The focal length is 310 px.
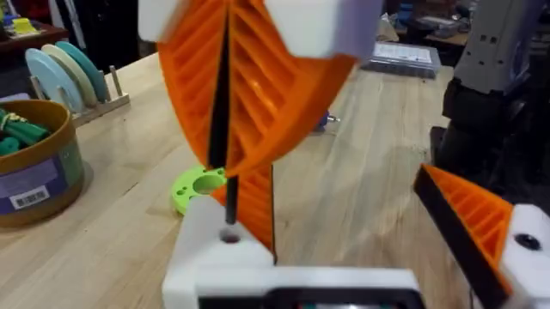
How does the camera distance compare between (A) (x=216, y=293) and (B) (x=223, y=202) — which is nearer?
(A) (x=216, y=293)

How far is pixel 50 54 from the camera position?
497 millimetres

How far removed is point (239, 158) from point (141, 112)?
51.1 cm

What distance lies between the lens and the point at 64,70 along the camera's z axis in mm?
500

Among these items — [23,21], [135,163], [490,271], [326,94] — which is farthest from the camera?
[23,21]

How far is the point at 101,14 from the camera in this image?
7.251ft

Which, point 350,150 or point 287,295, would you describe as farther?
point 350,150

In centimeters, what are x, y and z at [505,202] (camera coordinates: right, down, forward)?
(12.1, 2.3, 16.3)

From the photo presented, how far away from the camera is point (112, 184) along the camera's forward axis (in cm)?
42.0

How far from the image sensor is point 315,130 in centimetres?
55.3

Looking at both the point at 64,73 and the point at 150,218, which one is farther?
the point at 64,73

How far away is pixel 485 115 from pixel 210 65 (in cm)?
38.5

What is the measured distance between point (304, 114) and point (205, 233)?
0.06 m

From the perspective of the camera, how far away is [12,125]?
1.208 feet

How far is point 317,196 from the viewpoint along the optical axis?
1.369ft

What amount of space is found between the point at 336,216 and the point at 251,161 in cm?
28.2

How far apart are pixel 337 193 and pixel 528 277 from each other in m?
0.30

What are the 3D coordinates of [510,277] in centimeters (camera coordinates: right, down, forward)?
(9.5, 4.8, 12.4)

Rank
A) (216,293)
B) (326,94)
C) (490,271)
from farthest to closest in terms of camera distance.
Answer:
1. (490,271)
2. (326,94)
3. (216,293)

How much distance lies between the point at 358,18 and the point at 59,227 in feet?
1.29

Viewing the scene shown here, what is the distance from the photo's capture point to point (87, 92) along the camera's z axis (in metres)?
0.52

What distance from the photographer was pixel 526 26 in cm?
33.7

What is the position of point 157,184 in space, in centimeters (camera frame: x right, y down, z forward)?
(-15.5, 3.7, 42.1)
